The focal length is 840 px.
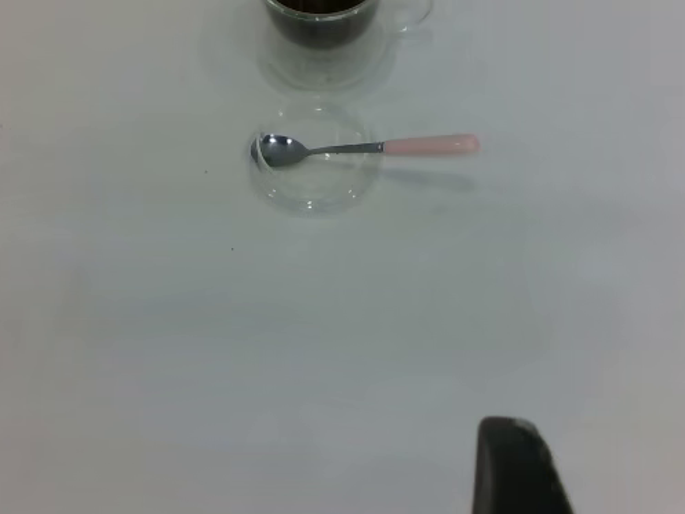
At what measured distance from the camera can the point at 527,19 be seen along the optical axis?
0.612 meters

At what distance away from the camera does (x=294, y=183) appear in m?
0.544

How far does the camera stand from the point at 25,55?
0.594m

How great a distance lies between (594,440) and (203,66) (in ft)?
1.165

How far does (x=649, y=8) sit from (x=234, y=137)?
0.316 metres

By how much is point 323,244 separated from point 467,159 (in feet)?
0.377

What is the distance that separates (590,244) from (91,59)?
1.192 ft

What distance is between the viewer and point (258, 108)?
57.4 cm

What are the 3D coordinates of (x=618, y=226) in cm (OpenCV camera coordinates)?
(17.1, -1.9, 53.1)

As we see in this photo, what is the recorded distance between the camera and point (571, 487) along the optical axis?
456mm

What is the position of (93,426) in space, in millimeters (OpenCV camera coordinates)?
(-140, 95, 468)

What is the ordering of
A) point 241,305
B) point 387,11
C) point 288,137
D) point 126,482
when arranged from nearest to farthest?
point 126,482, point 241,305, point 288,137, point 387,11

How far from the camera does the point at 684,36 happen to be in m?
0.606

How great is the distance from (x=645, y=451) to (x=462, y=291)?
13.2 cm

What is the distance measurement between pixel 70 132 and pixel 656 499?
0.422 m

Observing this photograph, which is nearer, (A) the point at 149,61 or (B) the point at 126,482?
(B) the point at 126,482

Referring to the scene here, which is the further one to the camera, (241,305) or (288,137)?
(288,137)

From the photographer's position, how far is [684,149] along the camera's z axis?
0.559 metres

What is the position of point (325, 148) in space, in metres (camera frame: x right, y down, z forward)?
(-0.011, -0.073, 0.556)

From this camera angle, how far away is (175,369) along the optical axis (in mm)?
483

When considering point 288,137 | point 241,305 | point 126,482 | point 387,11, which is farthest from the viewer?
point 387,11

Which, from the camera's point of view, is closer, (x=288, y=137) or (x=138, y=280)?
(x=138, y=280)

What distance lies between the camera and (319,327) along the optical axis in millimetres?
497
